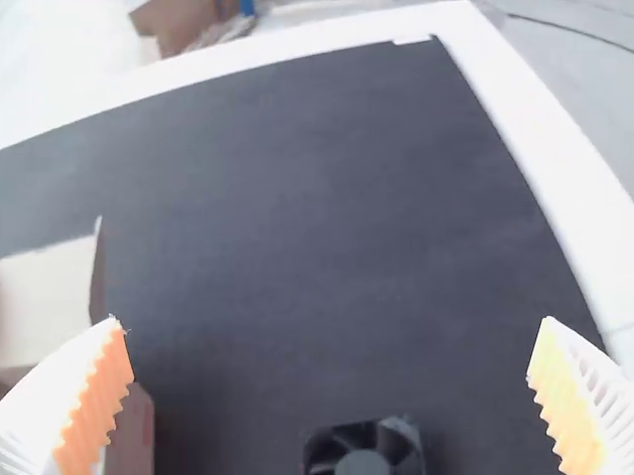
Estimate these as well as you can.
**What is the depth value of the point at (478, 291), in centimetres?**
51.5 cm

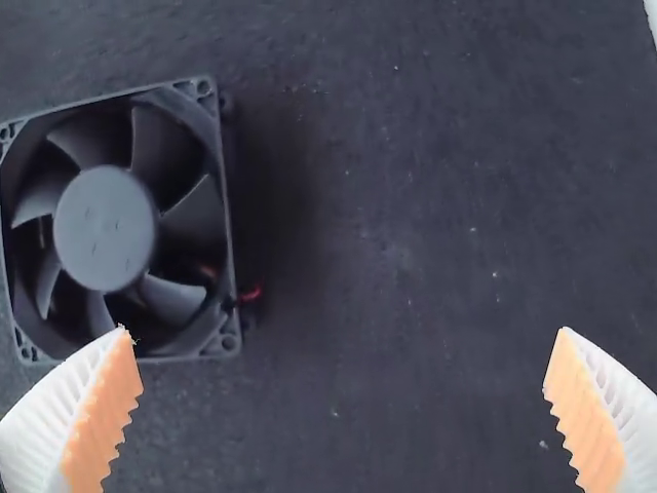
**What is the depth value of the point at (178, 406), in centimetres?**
21.8 cm

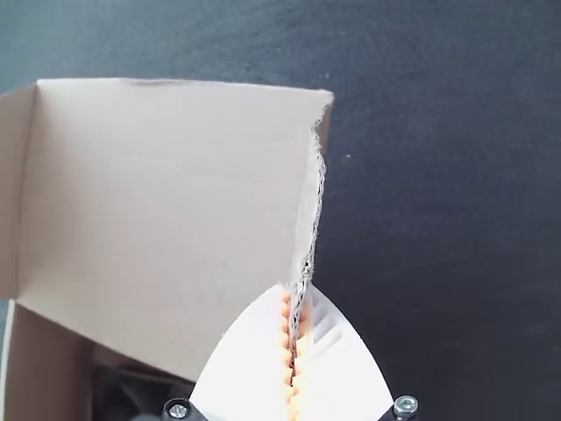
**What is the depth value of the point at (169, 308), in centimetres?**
19.5 cm

